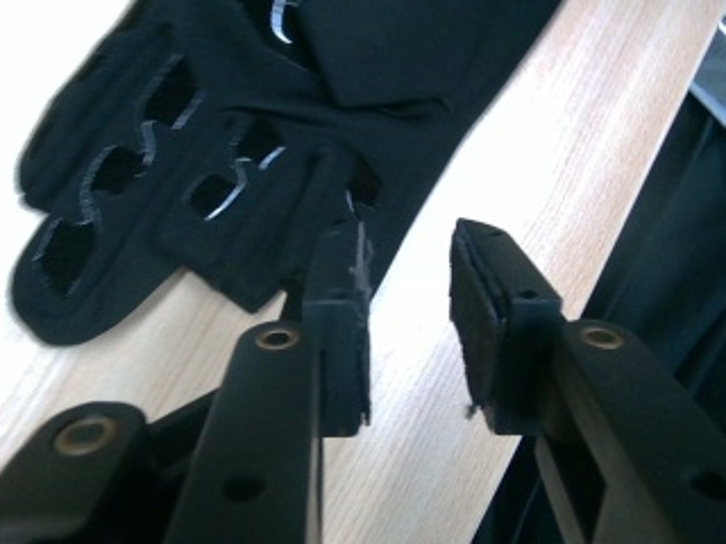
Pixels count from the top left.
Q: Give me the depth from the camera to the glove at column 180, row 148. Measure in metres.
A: 0.130 m
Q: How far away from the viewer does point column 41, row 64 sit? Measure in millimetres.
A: 134 mm
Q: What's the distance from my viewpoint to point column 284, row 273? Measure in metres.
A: 0.133 m
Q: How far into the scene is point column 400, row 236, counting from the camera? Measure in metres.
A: 0.146 m
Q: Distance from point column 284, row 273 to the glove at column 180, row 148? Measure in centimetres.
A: 4.2 cm
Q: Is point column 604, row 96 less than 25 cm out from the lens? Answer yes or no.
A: yes
